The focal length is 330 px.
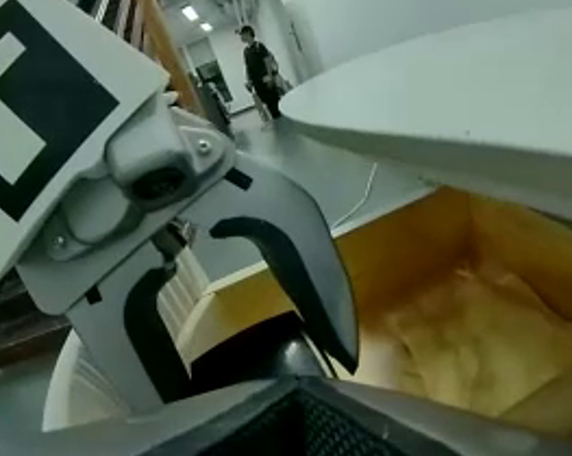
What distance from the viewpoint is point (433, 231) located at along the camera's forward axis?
353mm

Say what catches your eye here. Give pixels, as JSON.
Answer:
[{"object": "drawer", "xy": [560, 242]}]

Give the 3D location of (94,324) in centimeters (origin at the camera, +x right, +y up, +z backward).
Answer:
(-8.0, -4.0, -12.5)

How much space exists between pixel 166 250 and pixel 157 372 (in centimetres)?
5.4

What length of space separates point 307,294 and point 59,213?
109mm

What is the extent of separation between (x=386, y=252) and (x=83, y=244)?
0.31m

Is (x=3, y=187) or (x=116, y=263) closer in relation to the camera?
(x=3, y=187)

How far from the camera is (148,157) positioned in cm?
10.2

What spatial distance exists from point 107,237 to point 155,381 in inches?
2.57

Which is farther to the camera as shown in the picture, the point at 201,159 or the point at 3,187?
the point at 201,159

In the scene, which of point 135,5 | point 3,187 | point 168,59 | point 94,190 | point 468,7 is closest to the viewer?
point 3,187

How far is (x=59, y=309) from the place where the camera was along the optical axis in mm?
119

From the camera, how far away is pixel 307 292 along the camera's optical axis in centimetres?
14.9

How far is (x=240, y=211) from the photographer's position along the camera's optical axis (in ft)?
0.45

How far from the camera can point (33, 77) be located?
84 mm

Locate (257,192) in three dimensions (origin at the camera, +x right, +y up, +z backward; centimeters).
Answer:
(-1.2, 1.5, -13.8)

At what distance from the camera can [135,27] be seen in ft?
6.57

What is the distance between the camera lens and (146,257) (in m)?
0.13
